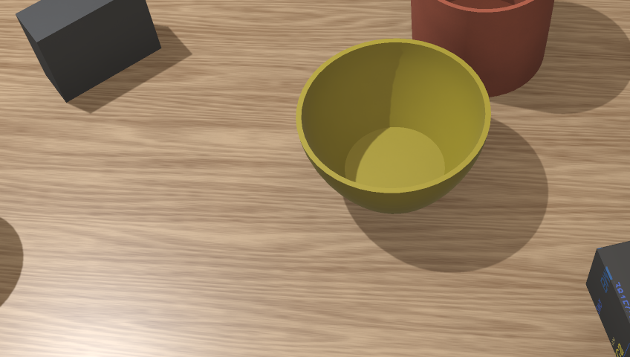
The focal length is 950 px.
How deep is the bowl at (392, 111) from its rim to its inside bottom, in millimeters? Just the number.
50
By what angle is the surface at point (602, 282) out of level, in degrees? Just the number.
90
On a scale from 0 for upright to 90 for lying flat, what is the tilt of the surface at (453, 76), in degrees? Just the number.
13
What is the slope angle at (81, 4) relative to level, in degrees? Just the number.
0
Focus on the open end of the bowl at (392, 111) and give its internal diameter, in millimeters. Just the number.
93
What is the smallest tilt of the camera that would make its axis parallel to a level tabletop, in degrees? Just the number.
56
